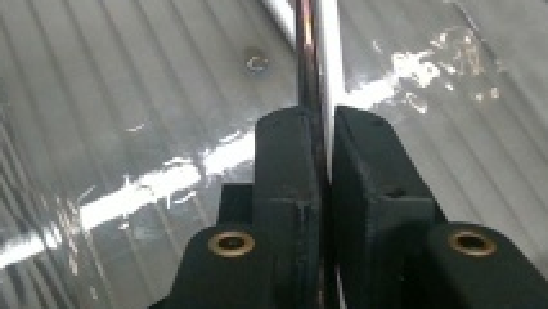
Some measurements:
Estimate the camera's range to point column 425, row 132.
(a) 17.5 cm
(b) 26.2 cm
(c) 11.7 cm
(a)
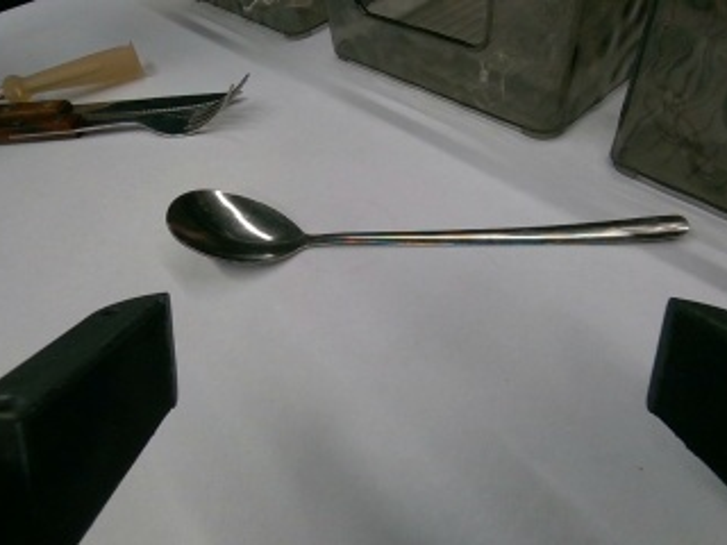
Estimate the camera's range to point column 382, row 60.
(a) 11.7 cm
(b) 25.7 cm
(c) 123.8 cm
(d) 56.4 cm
(b)
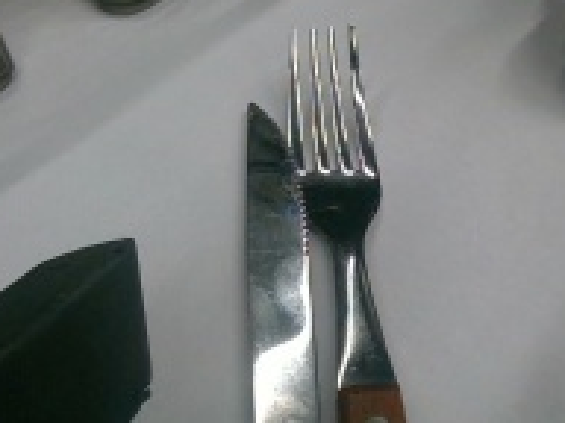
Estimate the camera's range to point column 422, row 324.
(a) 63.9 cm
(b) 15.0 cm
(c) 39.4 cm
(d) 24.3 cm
(b)
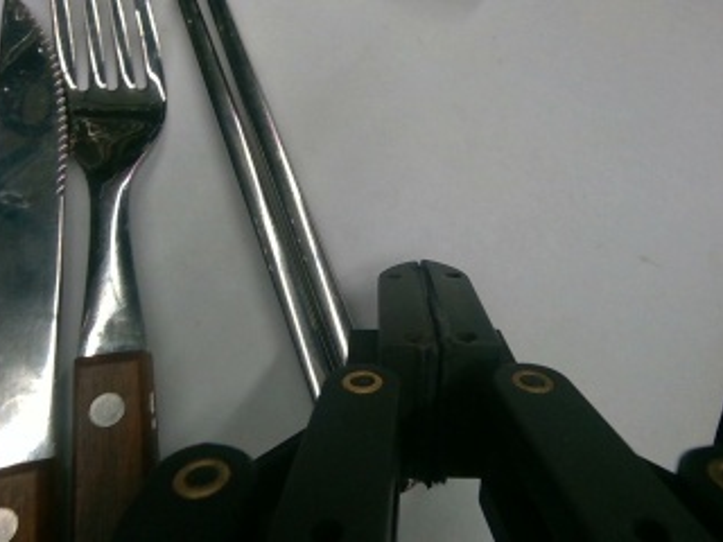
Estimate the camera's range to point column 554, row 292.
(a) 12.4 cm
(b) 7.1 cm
(a)
